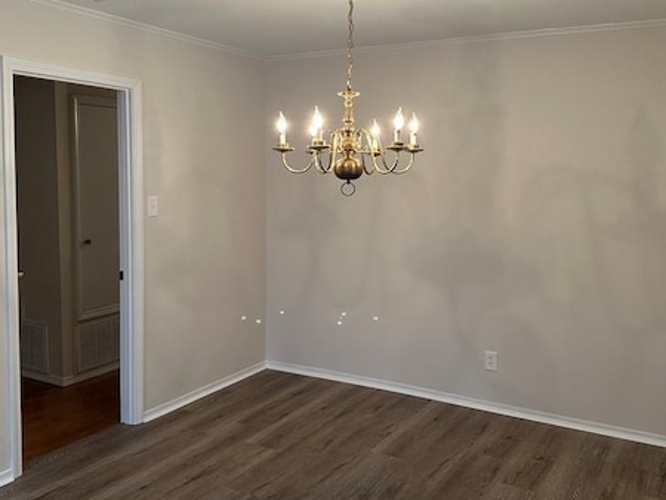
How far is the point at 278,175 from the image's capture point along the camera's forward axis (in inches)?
201

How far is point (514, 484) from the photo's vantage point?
3474mm

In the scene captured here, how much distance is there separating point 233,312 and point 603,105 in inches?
110

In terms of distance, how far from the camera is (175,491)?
336 centimetres

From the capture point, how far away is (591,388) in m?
4.16

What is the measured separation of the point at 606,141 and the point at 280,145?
2273 millimetres

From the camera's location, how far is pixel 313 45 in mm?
4533

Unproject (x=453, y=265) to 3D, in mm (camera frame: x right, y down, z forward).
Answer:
(794, 100, 4503)

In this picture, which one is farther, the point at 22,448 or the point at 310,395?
the point at 310,395

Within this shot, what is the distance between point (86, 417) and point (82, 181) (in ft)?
5.56

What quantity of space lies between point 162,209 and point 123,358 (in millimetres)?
938

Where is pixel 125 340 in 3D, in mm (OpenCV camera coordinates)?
(-1256, 547, 4116)

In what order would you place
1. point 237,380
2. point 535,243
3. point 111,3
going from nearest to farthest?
point 111,3 → point 535,243 → point 237,380

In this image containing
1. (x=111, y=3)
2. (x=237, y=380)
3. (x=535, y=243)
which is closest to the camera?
(x=111, y=3)

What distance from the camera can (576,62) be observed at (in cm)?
400

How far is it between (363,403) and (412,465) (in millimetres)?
961

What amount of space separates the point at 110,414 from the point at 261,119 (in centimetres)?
232

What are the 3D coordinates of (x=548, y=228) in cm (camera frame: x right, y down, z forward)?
(131, -13, 416)

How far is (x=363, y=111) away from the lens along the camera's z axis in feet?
15.5

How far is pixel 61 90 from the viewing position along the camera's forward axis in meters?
4.71

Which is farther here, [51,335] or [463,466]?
[51,335]

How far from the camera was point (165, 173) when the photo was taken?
4205mm

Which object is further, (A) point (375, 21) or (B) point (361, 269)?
(B) point (361, 269)
